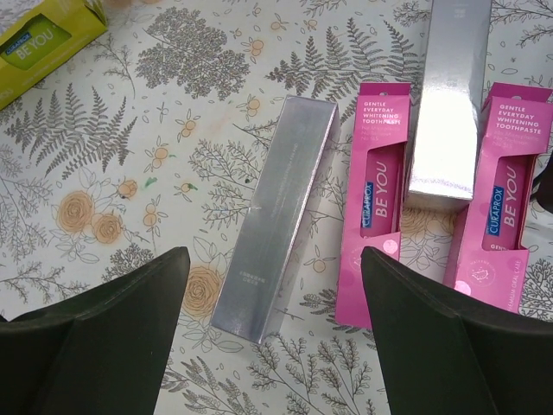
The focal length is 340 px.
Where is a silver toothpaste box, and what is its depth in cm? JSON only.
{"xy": [446, 146], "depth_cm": 21.1}
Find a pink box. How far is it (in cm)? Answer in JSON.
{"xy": [377, 166], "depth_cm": 23.6}
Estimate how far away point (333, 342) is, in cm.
24.1
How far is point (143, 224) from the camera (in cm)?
29.4
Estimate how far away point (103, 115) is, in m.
0.330
